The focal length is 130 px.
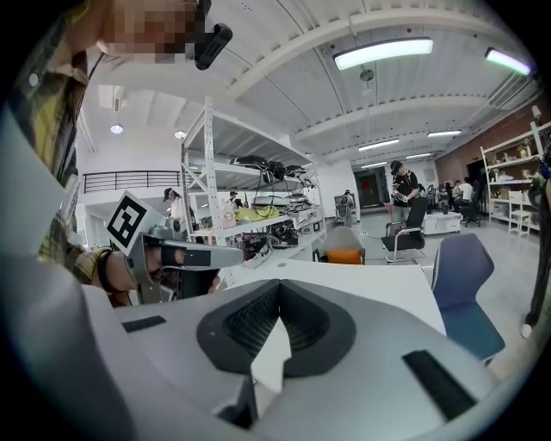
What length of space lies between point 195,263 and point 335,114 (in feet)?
10.899

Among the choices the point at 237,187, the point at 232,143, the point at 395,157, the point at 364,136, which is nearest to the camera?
the point at 232,143

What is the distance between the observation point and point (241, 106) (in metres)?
1.559

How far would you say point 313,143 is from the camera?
358.8 cm

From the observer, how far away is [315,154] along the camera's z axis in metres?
4.280

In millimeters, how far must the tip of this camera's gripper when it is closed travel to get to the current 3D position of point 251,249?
1188

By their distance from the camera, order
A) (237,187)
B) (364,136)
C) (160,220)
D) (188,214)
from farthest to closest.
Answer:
(364,136) → (237,187) → (188,214) → (160,220)

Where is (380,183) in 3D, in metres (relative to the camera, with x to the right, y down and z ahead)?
(4.681, -1.522, 5.049)

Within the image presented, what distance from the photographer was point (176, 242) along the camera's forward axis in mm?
132

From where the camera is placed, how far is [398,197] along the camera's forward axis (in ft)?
5.819

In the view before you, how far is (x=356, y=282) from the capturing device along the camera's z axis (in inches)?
18.03

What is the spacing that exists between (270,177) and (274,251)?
30.28 inches

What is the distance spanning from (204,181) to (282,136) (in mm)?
2291

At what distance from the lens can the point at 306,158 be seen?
199.7 cm

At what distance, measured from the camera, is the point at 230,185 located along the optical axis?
1.346 m

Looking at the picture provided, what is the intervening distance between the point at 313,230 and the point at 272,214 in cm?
114.6

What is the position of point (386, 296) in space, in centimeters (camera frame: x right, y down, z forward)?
(36.7, 27.9, 32.7)

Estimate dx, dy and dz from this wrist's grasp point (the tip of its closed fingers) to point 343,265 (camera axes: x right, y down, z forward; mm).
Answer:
(338, 210, 513)

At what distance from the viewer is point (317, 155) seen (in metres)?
4.362

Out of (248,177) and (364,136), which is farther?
(364,136)

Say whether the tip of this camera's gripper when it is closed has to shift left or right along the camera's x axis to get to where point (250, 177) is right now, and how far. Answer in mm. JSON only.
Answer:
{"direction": "left", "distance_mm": 258}

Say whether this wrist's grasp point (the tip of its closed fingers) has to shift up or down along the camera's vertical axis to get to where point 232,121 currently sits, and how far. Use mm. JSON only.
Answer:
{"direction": "up", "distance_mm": 791}

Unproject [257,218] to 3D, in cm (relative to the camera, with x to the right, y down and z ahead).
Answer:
(-18.6, 2.1, 107.4)

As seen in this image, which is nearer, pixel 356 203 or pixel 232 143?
pixel 232 143

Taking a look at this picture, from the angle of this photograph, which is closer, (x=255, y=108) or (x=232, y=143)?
(x=232, y=143)

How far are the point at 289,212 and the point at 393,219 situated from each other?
2197mm

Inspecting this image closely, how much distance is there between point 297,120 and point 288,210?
223.8 cm
